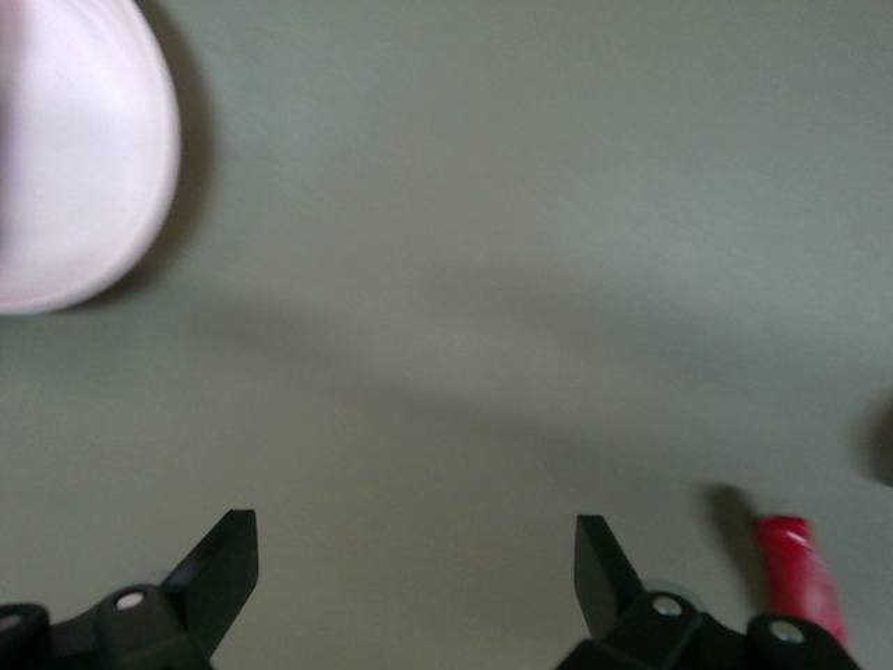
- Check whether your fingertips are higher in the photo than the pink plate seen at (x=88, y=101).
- no
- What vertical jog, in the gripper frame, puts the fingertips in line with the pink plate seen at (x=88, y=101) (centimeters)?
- up: 17.5 centimeters
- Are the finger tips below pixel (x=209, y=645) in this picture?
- no
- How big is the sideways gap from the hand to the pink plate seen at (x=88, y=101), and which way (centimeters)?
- left: 17.7 centimeters
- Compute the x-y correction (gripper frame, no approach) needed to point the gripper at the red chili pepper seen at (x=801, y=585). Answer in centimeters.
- right: 22.7 centimeters / down: 10.3 centimeters
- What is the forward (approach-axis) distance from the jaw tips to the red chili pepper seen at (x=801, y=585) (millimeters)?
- 159 millimeters
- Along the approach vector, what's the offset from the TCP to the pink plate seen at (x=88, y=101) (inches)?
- 5.0 inches
